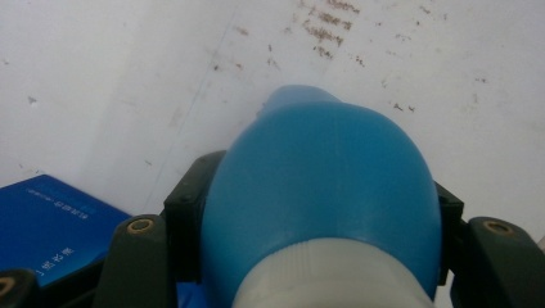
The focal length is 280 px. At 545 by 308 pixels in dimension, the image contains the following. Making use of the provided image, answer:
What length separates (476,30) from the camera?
193 mm

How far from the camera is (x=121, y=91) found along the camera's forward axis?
21.4cm

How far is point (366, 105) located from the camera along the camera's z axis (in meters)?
0.21

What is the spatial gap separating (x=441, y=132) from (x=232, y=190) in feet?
0.65

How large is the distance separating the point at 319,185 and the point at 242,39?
6.50 inches

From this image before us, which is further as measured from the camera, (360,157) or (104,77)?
(104,77)

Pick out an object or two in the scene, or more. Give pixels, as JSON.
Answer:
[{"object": "white collar", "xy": [334, 272]}]

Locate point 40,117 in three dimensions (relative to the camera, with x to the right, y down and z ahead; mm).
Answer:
(-187, -30, 223)

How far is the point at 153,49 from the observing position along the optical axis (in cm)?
20.5

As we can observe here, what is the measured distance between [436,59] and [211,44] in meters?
0.16

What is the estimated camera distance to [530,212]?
0.22 m

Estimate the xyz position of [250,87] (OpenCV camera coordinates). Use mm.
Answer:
(-17, -50, 209)

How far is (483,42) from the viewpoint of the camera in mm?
195

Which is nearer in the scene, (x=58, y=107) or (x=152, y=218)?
(x=152, y=218)

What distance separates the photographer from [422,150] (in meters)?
0.21

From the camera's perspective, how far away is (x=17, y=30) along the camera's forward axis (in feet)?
0.68

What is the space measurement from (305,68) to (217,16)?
7.3 cm
